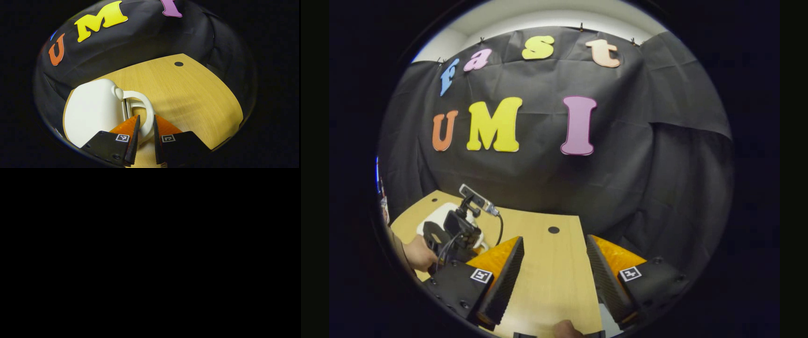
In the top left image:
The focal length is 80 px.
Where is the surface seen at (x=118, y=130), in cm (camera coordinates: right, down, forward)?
(-4.3, 7.4, 8.0)

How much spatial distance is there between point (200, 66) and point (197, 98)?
9.90 inches

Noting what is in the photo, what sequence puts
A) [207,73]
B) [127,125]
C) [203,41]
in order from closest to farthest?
[127,125], [207,73], [203,41]

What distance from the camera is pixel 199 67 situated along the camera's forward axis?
1.164ft

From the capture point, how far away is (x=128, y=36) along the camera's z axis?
0.31 meters

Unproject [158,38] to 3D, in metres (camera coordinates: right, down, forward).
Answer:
(0.057, -0.321, 0.359)

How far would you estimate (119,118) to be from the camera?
0.14 meters

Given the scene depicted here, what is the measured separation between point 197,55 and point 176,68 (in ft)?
1.15

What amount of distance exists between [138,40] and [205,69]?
0.43m

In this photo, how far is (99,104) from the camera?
5.24 inches

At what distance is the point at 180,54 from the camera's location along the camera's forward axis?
1.570ft

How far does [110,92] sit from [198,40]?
67.7 cm

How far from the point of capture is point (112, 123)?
0.12 metres

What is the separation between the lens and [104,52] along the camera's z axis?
34.0cm

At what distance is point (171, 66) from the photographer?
40.0 cm

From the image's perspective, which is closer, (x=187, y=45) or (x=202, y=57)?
(x=187, y=45)

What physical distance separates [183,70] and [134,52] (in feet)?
1.00

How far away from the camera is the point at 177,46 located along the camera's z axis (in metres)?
0.42

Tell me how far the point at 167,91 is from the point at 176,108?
0.293 feet

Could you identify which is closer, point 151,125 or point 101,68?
point 151,125

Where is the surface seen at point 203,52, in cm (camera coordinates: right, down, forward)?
(48.8, -33.3, 47.2)

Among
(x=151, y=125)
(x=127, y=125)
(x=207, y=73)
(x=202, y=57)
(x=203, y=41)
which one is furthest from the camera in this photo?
(x=202, y=57)

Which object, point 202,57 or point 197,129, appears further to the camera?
point 202,57
